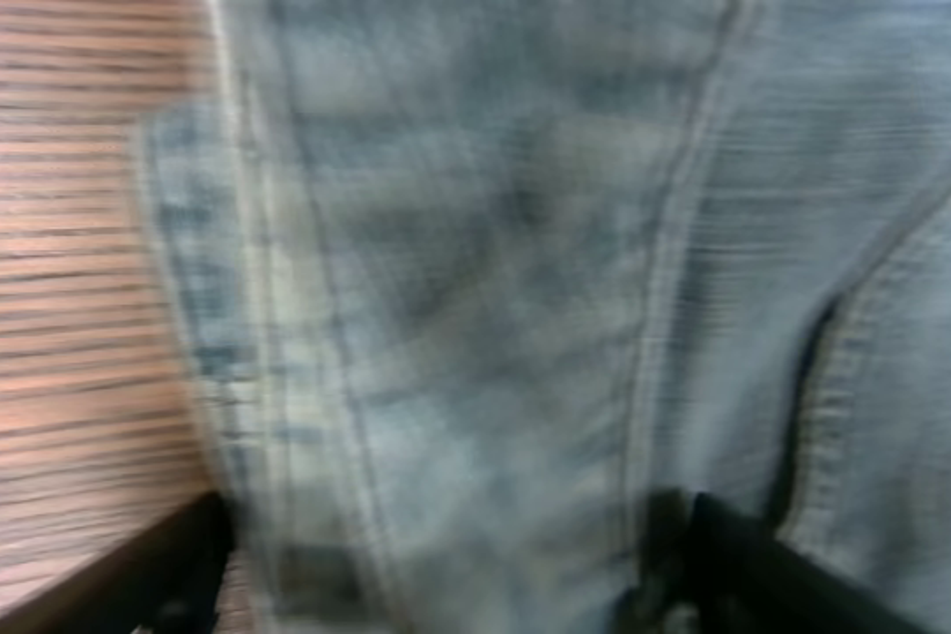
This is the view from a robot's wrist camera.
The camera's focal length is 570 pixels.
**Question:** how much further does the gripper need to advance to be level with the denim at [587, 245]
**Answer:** Roughly 2.4 cm.

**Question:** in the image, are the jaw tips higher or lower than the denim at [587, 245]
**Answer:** The jaw tips are lower in the image.

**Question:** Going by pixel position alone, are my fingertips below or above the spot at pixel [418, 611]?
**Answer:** In the image, the fingertips are above the spot at pixel [418, 611].

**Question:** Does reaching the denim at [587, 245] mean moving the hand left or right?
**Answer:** Right, I think.

